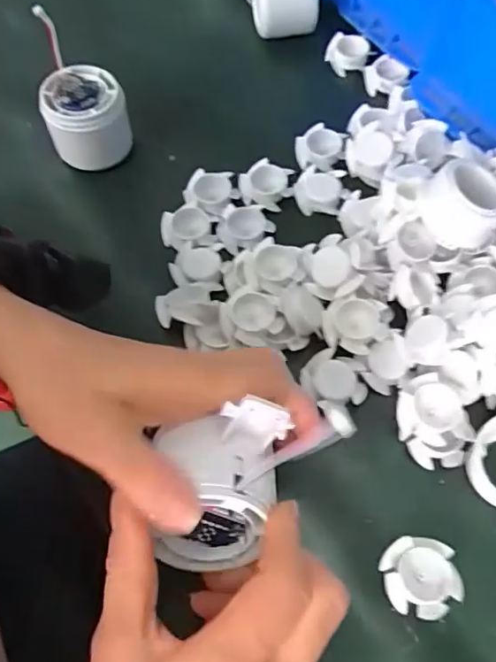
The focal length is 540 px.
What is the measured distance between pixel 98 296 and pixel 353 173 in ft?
0.718

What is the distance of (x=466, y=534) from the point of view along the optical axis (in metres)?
0.309

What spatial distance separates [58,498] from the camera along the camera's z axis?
20.26 inches

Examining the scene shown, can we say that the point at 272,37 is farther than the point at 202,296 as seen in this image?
Yes

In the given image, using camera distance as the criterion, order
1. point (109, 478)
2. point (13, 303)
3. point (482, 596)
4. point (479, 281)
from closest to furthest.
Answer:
1. point (109, 478)
2. point (13, 303)
3. point (482, 596)
4. point (479, 281)

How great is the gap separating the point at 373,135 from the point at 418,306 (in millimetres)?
145

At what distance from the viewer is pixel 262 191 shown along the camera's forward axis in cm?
40.3

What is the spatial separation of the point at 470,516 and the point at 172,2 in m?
0.531

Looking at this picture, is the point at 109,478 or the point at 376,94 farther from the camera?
the point at 376,94

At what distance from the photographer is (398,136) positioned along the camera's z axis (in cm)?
40.0

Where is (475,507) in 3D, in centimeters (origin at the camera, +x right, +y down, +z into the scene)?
(13.4, 10.4, 31.3)

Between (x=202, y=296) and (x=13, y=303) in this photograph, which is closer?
(x=13, y=303)

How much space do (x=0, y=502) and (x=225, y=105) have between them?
42.8 centimetres

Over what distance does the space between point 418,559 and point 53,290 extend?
9.80 inches

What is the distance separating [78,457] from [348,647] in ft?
0.599

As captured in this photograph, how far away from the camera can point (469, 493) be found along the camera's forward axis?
1.036 ft

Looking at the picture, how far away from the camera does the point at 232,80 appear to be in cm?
50.7

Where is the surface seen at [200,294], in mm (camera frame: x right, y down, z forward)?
(-31, -24, 356)

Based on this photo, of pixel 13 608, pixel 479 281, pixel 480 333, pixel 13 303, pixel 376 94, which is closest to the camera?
pixel 13 303

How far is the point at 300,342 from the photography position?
1.151 feet

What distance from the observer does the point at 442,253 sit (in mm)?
353

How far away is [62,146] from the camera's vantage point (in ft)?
1.326

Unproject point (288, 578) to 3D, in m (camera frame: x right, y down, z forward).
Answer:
(0.015, 0.089, 0.192)
